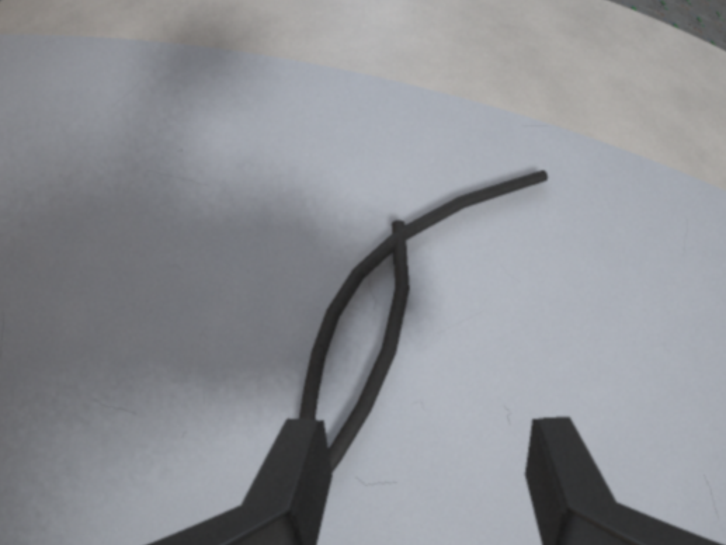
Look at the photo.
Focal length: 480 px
the surface at column 646, row 242 distance from lens	20.4 centimeters
the surface at column 659, row 166 z distance from camera	22.9 centimeters
viewer distance to the surface at column 270, row 2	26.9 centimeters
